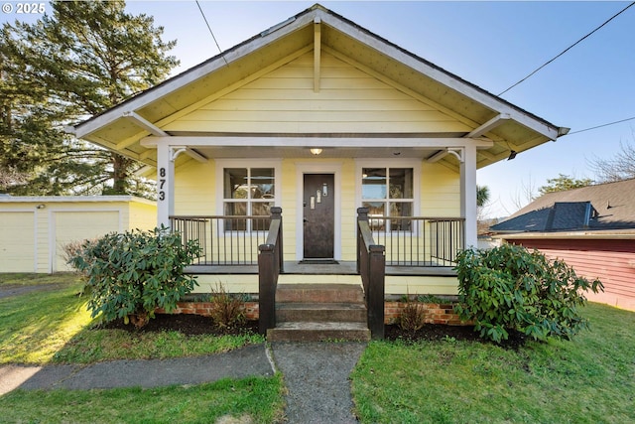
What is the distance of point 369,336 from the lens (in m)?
4.01

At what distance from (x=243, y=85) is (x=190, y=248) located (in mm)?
2880

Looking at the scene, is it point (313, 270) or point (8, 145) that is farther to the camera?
point (8, 145)

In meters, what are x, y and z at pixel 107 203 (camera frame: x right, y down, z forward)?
(-7.39, -0.31, 10.23)

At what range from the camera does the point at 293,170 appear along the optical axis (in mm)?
6582

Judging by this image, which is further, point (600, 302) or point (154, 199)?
point (154, 199)

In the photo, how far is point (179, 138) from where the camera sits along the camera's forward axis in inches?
194

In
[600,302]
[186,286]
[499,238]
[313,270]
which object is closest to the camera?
[186,286]

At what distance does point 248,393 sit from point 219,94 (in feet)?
14.6

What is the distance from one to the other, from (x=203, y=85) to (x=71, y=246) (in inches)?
243

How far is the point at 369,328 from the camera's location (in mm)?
4078

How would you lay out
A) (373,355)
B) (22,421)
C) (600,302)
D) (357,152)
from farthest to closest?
1. (600,302)
2. (357,152)
3. (373,355)
4. (22,421)

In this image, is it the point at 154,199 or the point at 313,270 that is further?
the point at 154,199

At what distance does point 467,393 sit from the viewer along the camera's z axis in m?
2.91

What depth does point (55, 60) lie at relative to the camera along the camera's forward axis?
14133 mm

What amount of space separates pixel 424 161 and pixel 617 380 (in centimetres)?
454

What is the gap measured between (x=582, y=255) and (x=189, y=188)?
11.0 metres

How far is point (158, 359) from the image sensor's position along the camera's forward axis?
362cm

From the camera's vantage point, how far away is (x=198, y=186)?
6.57 metres

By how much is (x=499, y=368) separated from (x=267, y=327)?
2.92 meters

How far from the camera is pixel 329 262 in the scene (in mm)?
6121

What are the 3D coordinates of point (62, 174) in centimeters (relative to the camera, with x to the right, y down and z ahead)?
(-1368, -202, 1555)

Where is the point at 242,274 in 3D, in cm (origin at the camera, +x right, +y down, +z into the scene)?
(-125, 104, 483)
